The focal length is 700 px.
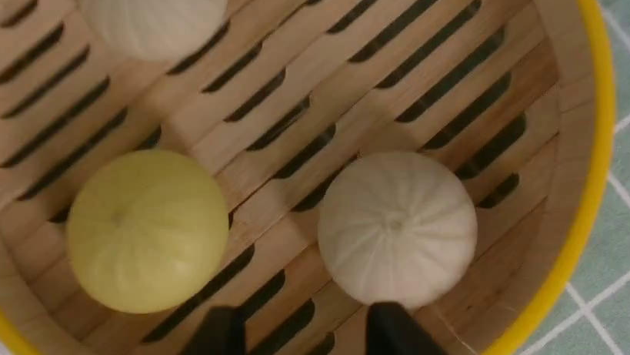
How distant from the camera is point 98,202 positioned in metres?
0.228

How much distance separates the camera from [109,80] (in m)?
0.266

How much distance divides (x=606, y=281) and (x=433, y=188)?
0.101 meters

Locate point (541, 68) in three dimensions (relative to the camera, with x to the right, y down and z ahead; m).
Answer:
(0.081, -0.039, 0.256)

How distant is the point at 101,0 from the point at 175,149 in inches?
2.36

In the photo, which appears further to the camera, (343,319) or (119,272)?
(343,319)

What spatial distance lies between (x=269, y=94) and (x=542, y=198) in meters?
0.106

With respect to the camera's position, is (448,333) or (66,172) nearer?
(448,333)

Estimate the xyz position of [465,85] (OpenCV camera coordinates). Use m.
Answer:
(0.056, -0.034, 0.267)

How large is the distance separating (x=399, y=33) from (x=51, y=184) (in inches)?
5.72

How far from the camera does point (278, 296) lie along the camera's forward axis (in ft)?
0.845

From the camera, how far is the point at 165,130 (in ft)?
0.866

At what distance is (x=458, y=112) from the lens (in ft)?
0.869

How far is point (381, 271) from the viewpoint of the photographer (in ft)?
0.757

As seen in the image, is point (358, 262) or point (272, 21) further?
point (272, 21)

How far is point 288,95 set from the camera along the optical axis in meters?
0.266

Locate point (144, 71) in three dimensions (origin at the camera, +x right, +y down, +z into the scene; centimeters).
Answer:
(-6.6, -4.1, 26.7)

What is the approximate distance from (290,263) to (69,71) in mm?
113

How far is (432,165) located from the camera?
0.781 ft

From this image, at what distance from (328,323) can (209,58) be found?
0.110 metres

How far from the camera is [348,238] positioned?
232mm
